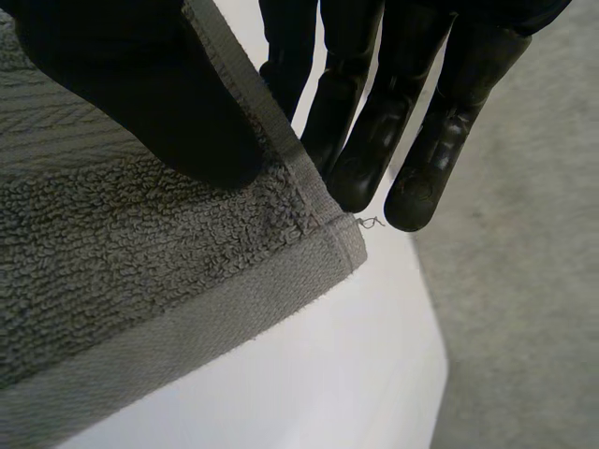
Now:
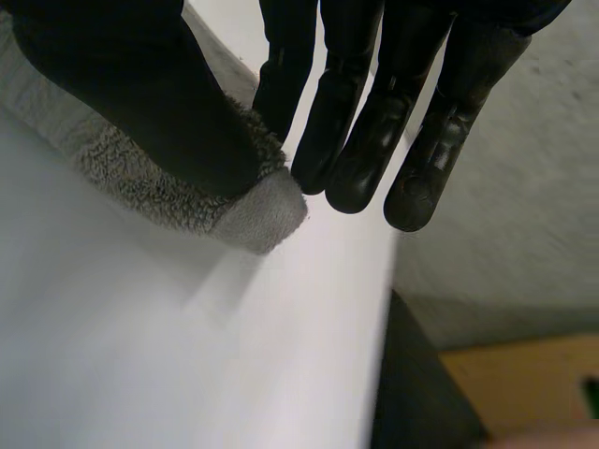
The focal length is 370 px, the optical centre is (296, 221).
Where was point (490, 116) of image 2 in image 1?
[543, 376]
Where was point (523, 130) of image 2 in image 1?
[578, 404]
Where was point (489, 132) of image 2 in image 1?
[539, 390]
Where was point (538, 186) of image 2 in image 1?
out of view
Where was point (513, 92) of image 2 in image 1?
[572, 363]
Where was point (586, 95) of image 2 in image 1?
out of view
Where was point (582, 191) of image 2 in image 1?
out of view
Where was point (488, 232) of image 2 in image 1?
out of view
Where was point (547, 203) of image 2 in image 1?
out of view
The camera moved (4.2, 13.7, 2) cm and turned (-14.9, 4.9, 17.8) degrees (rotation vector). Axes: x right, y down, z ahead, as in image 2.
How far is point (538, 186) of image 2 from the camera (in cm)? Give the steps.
In image 1: out of view, so can't triangulate
Depth ≈ 63.5 cm
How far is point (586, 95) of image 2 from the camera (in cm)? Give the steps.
In image 1: out of view, so can't triangulate
Depth ≈ 53.7 cm
